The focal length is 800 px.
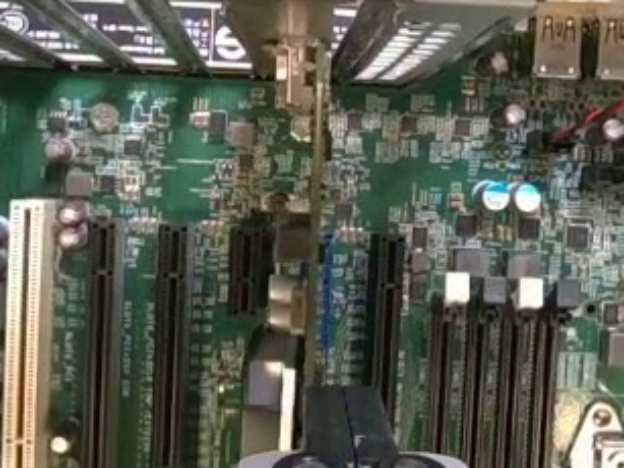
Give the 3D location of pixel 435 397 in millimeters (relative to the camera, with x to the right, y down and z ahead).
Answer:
(36, 48, 239)

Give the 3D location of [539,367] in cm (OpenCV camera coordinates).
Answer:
(6.6, 3.9, 23.8)

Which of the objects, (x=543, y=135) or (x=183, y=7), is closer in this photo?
(x=183, y=7)

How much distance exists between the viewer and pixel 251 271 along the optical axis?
0.758ft

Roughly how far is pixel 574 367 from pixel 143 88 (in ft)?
0.50

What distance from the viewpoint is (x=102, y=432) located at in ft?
0.76

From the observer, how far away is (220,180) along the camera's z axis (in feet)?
0.77

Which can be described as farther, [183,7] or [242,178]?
[242,178]

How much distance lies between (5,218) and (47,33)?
0.07 meters

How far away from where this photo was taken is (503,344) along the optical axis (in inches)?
9.34

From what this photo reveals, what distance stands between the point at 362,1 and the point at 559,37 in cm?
10.7

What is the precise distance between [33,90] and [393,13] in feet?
0.44

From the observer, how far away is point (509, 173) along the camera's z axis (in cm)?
23.9

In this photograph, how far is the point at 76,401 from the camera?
0.23 m

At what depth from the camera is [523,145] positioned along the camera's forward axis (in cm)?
23.8

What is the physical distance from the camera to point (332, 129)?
0.23m

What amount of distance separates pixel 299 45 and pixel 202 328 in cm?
10.3

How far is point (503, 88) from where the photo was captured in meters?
0.24

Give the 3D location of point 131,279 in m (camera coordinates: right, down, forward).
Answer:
(-0.053, 0.013, 0.234)

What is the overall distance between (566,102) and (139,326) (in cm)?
14.2

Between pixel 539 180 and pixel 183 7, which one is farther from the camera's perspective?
pixel 539 180
